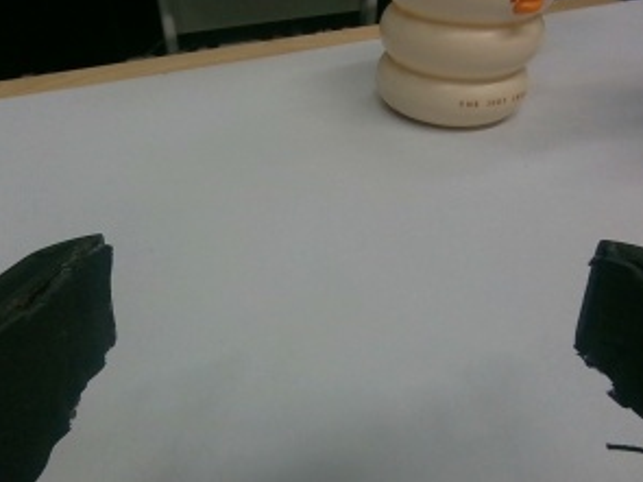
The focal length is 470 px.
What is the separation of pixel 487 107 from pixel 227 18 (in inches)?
62.33

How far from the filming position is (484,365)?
179mm

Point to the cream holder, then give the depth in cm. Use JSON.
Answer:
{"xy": [460, 59], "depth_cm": 28.1}

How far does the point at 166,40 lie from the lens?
1595 mm

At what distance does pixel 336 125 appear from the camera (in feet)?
1.050

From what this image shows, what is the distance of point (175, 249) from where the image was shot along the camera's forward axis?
0.737 feet

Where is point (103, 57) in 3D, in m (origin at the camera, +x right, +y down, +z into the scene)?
(-0.734, -0.617, 1.551)

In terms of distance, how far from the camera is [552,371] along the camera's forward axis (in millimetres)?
178

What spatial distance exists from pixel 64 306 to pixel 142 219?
0.179 m

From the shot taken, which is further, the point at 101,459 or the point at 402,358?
the point at 402,358

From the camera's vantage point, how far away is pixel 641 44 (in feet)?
1.439

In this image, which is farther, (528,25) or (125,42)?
(125,42)

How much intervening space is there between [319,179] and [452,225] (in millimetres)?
78

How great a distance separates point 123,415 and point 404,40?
0.836ft

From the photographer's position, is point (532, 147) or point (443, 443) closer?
point (443, 443)

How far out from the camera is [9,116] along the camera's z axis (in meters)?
0.326

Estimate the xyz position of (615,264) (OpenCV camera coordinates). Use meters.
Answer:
(0.047, 0.004, 0.077)

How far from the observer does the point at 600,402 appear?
0.169 metres
